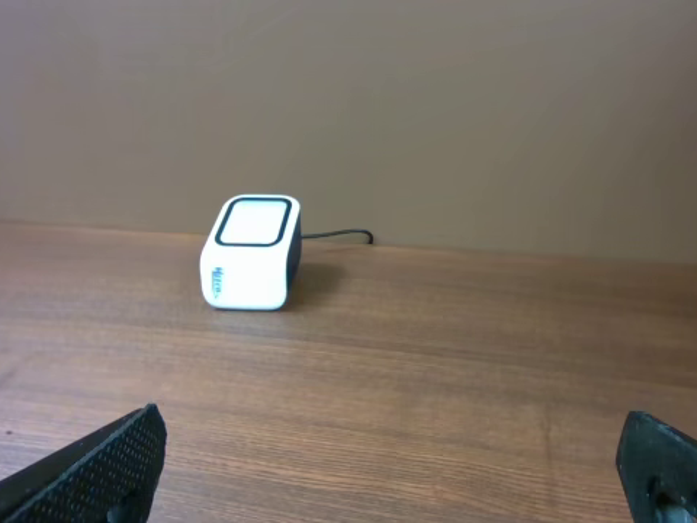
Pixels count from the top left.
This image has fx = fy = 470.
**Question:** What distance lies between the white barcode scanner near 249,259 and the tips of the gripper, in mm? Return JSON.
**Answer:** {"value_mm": 410}

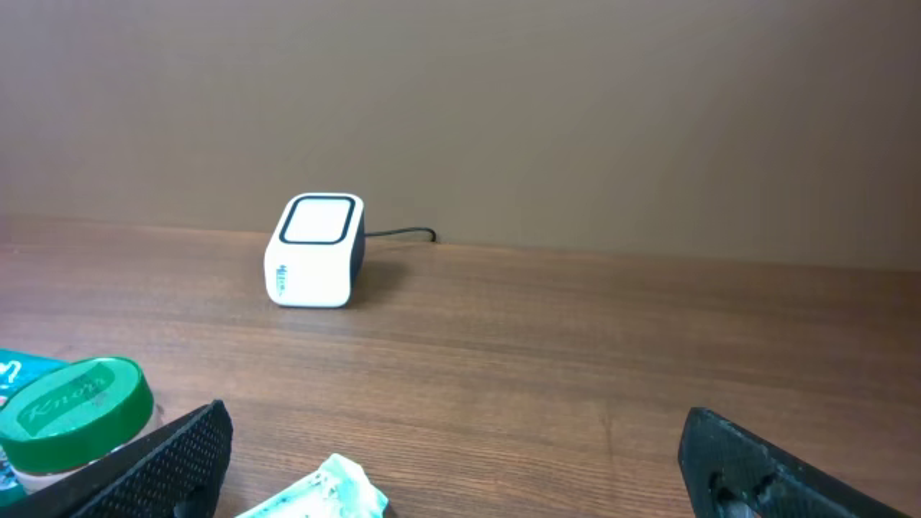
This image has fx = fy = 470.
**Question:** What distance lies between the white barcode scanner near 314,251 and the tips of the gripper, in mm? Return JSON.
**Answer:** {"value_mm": 413}

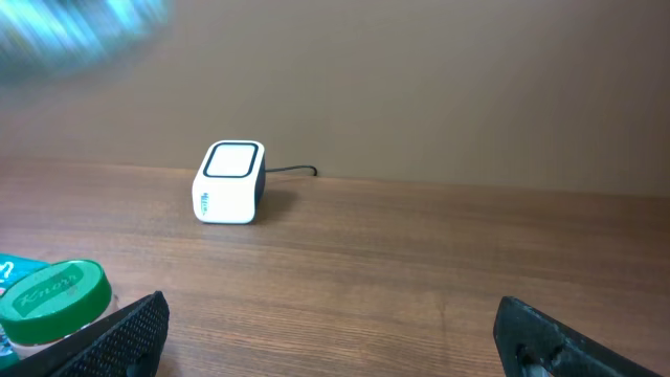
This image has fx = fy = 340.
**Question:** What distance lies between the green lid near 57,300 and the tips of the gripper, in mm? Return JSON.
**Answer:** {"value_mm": 249}

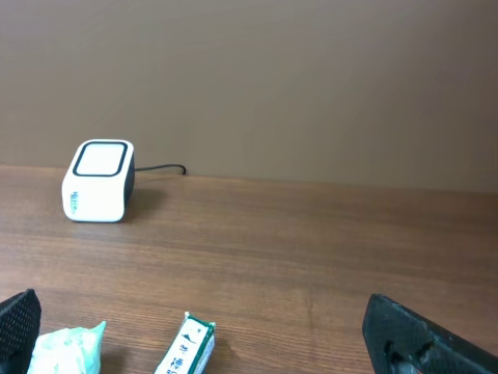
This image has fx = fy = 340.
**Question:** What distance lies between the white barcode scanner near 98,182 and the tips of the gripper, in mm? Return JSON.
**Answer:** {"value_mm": 412}

